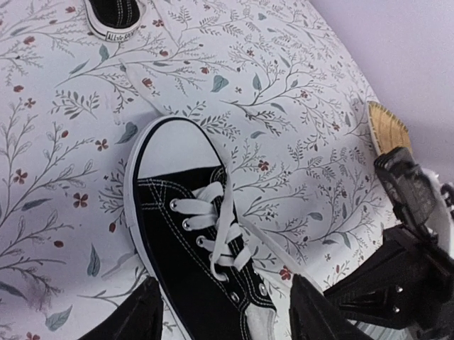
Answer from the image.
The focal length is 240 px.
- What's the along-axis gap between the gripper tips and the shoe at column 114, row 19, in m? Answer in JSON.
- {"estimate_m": 0.197}
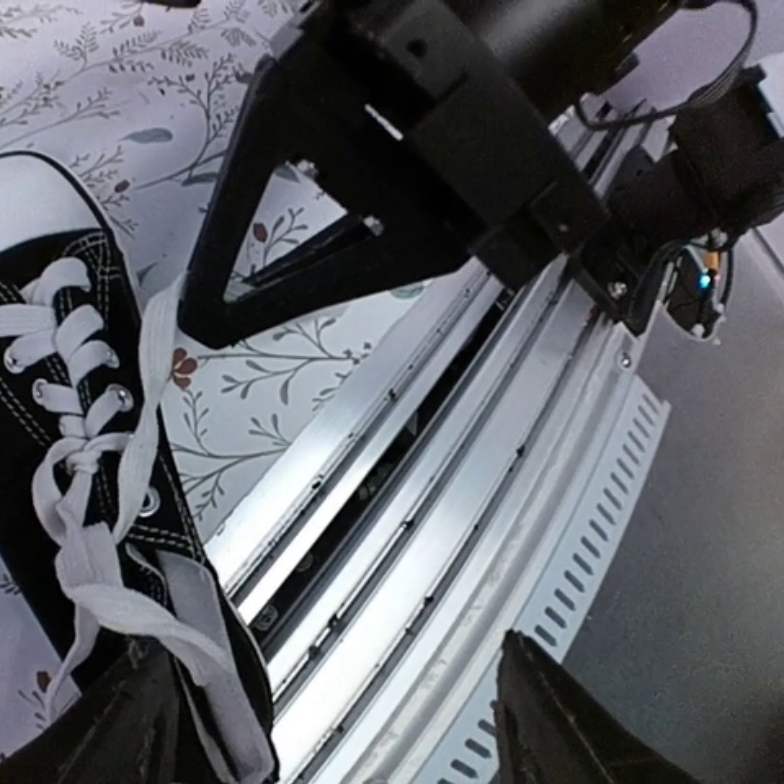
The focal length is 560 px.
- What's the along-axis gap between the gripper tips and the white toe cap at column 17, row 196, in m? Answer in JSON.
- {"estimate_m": 0.127}
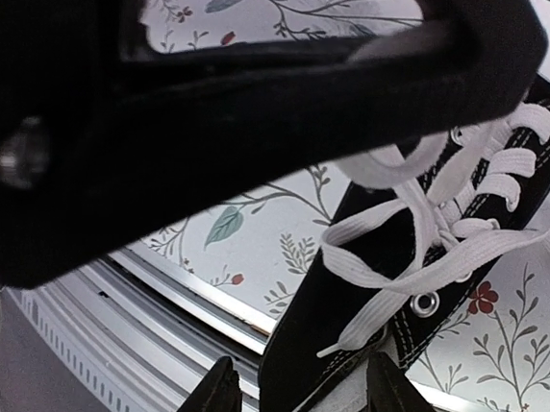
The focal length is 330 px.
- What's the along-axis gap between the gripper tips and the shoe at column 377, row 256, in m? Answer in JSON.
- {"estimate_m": 0.044}
